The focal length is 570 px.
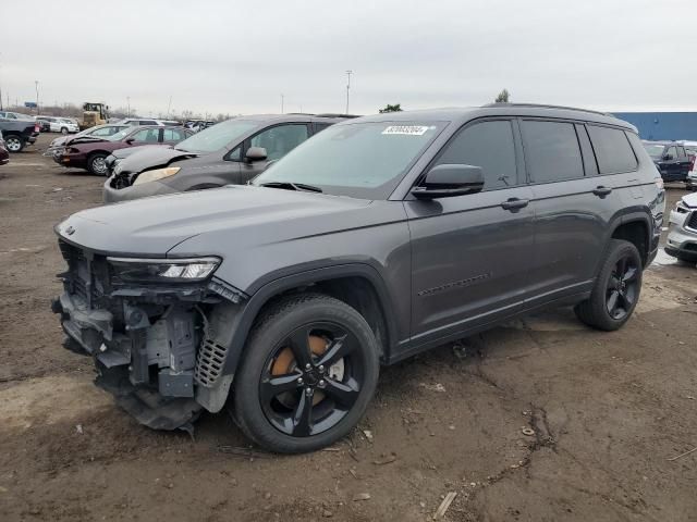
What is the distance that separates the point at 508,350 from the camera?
4.46 m

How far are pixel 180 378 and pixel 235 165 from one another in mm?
4915

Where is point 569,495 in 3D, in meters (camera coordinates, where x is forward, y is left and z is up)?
(2.67, -1.02, -1.09)

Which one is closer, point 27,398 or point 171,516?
point 171,516

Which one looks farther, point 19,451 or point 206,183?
point 206,183

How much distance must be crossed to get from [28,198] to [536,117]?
38.5ft

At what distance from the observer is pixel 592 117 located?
4.79m

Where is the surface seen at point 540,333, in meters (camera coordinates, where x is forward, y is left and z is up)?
(4.90, -1.64, -0.62)

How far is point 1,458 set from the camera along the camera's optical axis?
9.20ft

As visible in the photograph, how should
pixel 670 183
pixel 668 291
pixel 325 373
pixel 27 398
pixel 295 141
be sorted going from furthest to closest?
pixel 670 183 > pixel 295 141 > pixel 668 291 > pixel 27 398 > pixel 325 373

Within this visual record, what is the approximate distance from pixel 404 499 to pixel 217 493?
85cm

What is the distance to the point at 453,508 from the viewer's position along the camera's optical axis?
8.40 ft

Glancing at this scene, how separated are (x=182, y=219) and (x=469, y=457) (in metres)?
1.89

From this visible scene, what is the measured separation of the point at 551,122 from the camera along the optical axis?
4340mm

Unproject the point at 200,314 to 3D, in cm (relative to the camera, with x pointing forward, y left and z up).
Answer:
(269, 69, -25)

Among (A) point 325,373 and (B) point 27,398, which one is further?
(B) point 27,398

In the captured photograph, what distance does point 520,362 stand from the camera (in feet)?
13.9

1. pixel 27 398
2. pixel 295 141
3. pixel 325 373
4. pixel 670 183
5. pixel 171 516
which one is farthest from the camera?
pixel 670 183

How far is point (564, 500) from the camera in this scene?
2629 mm

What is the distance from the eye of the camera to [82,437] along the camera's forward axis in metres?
3.00

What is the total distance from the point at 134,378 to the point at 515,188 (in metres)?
2.64

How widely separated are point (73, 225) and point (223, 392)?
1.25 metres

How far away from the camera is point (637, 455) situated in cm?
303
